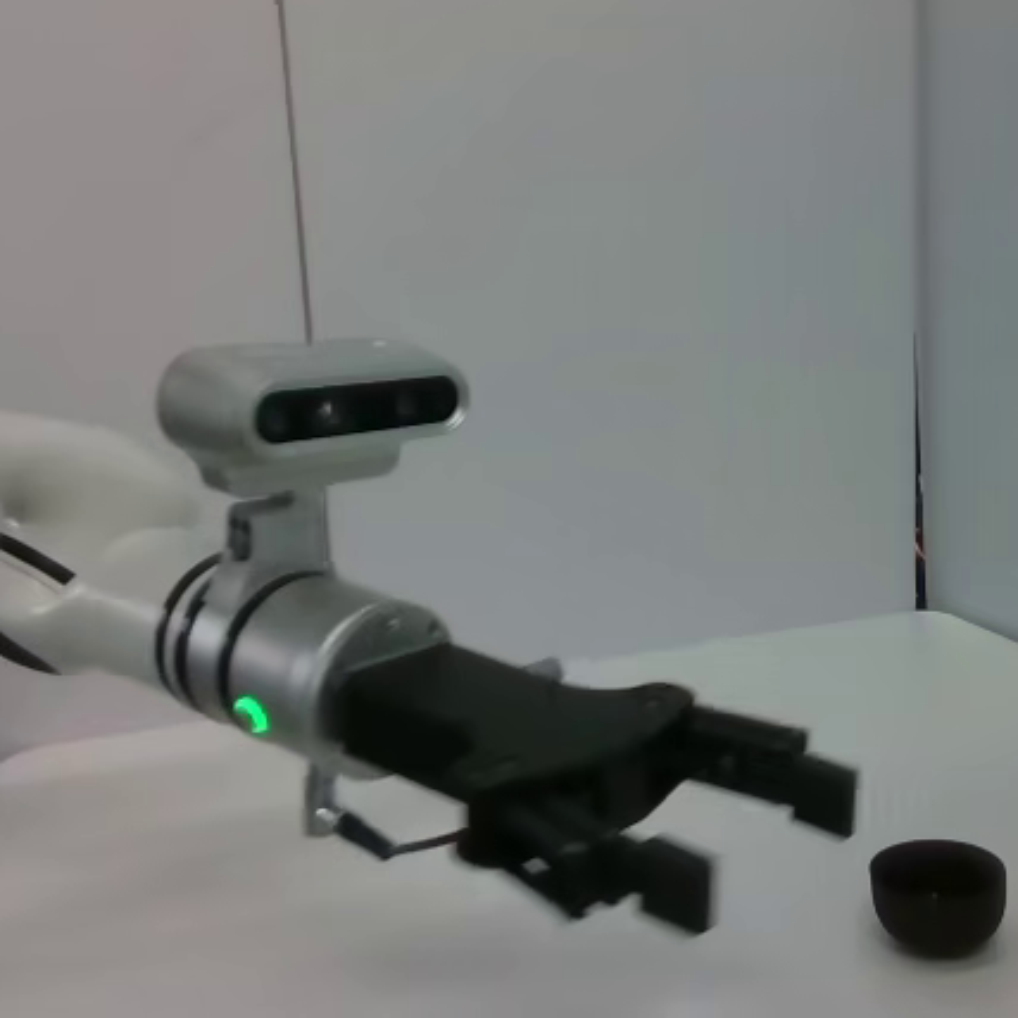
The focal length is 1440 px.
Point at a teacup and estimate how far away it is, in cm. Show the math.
Location: (940, 897)
Endpoints: (874, 900), (1004, 900)
Apparent size = 1004 - 874 = 130 px
Physical size ≈ 4.7 cm
Distance = focal length * physical size / apparent size = 1440 * 4.7 / 130 = 52.1 cm
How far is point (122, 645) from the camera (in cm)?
49.7
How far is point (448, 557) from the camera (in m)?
0.87
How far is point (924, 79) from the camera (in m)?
0.95
